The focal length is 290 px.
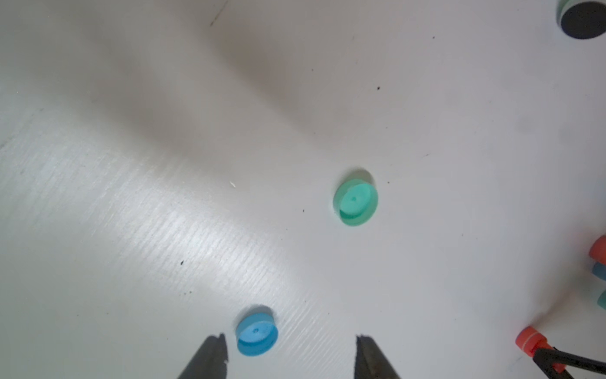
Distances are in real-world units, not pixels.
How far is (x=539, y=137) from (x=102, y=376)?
324 mm

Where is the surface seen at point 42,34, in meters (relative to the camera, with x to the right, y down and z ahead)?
(-0.093, -0.052, 0.099)

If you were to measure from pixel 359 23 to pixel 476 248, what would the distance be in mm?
195

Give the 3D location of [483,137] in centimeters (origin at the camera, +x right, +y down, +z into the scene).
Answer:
(12.1, -3.3, 20.1)

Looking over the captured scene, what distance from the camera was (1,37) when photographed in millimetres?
95

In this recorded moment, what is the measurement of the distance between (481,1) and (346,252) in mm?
154

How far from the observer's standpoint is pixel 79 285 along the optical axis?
136 mm

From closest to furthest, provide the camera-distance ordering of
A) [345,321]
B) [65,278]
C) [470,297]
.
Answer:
[65,278]
[345,321]
[470,297]

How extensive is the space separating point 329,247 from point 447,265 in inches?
4.49

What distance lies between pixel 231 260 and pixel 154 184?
57 mm

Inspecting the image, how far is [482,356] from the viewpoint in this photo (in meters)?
0.324

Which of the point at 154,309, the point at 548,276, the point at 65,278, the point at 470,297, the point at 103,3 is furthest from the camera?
the point at 548,276

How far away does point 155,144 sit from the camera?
0.126 meters

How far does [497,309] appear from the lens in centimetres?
29.7

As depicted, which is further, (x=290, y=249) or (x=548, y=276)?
(x=548, y=276)

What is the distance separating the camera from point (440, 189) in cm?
20.4

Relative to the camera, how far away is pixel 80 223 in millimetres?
126

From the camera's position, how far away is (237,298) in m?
0.174

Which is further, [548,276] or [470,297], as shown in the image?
[548,276]

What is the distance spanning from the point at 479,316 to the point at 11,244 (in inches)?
13.85

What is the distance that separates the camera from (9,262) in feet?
0.397

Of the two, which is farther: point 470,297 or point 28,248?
point 470,297

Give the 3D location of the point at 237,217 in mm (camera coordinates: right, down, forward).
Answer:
(-36, 14, 154)
